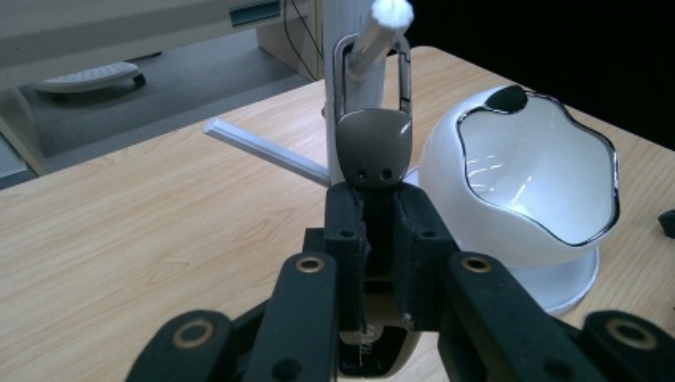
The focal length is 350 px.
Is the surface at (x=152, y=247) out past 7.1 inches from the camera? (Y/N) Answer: Y.
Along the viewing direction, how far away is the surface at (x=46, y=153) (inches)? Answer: 52.0 inches.
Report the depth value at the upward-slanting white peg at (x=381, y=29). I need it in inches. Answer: 3.2 inches.
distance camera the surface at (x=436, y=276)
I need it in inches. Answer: 3.1 inches.
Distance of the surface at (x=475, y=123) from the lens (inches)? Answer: 9.9 inches.
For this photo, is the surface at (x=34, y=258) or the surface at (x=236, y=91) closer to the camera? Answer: The surface at (x=34, y=258).
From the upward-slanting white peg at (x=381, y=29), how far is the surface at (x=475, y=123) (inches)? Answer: 7.6 inches.
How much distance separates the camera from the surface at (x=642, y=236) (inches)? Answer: 11.7 inches.
